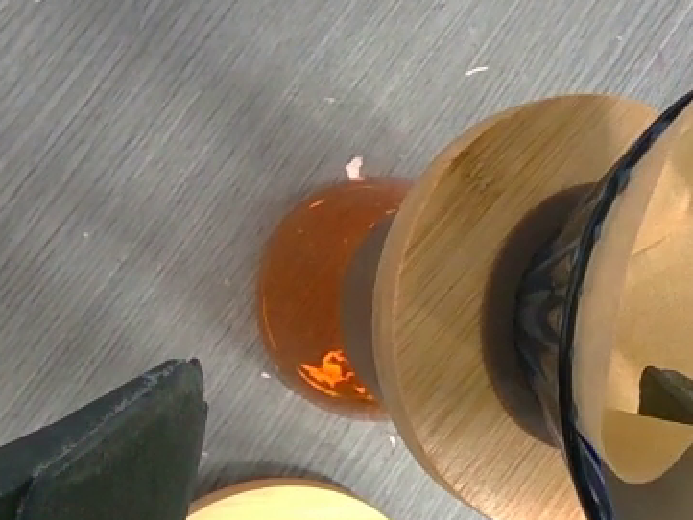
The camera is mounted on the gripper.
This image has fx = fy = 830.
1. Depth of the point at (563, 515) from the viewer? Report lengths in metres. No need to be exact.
Looks like 0.18 m.
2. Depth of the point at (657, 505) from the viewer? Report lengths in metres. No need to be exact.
Looks like 0.11 m.
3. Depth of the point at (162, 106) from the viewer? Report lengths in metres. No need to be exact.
Looks like 0.30 m.
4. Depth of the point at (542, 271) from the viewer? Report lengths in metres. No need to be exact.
Looks like 0.16 m.
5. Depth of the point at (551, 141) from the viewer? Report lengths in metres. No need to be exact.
Looks like 0.18 m.
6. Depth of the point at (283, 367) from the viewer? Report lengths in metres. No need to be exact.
Looks like 0.30 m.
